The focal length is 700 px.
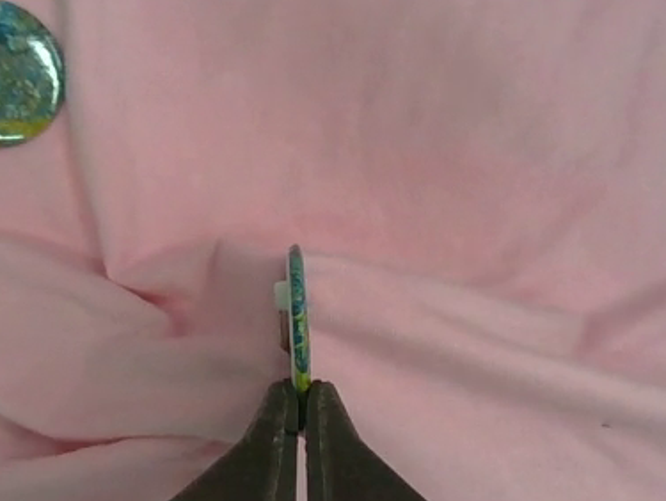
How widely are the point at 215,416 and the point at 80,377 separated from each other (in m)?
0.05

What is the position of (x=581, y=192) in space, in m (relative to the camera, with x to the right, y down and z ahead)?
(0.088, -0.020, 0.253)

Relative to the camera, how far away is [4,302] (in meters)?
0.21

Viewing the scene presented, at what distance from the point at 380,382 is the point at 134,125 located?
115 millimetres

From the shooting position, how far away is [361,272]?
0.21 meters

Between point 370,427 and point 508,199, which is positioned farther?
point 508,199

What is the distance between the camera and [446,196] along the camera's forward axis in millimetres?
243

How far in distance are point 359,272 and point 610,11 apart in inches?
5.28

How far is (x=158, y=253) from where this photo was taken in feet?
0.73

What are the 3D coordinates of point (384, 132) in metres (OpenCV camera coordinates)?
(0.017, -0.039, 0.239)

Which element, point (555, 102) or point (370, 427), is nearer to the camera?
point (370, 427)

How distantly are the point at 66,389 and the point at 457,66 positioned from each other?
0.549 feet

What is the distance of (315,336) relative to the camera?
216 millimetres

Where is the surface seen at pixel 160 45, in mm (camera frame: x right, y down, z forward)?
(-55, -65, 225)

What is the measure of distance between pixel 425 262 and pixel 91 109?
12.0cm

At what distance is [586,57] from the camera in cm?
25.3

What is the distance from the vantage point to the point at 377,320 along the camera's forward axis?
21.7 centimetres

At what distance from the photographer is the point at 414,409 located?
9.15 inches

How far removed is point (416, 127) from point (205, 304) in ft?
0.30

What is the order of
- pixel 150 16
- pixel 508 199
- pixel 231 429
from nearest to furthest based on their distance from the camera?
pixel 231 429
pixel 150 16
pixel 508 199

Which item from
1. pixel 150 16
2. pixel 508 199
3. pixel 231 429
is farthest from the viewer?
pixel 508 199

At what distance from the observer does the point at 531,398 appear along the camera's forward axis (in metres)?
0.24

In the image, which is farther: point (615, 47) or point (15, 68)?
point (615, 47)
